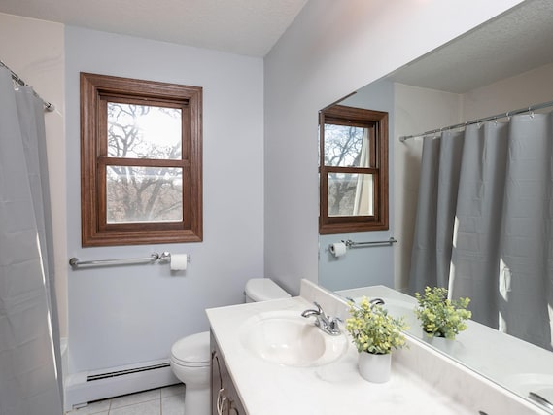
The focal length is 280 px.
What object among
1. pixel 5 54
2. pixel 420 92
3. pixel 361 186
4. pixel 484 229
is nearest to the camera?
pixel 484 229

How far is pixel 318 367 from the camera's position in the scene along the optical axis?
0.87m

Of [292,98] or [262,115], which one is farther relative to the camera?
[262,115]

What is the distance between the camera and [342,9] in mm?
1235

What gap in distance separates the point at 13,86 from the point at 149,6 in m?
0.82

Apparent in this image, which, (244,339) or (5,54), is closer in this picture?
(244,339)

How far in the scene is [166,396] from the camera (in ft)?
5.91

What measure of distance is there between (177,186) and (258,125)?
0.76 meters

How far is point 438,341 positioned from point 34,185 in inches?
70.1

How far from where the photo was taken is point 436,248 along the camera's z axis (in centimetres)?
86

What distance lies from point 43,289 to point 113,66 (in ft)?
4.64

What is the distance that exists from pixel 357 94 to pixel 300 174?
558 millimetres

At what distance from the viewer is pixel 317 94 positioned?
4.70ft

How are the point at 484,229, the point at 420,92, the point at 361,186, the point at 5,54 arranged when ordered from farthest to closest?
the point at 5,54, the point at 361,186, the point at 420,92, the point at 484,229

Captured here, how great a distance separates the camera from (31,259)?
1.15 metres

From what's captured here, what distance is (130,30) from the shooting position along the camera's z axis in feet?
5.68

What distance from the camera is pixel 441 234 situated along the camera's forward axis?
2.77ft

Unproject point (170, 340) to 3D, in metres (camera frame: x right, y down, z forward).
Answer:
(-0.76, 0.95, 1.93)

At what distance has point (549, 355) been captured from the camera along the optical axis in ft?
2.05

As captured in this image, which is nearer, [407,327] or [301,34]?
[407,327]

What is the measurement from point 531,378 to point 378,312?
0.36 metres

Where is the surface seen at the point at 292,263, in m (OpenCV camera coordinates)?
(0.09, 0.35, 1.73)

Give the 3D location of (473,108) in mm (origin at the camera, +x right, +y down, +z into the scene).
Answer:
(519, -262, 758)
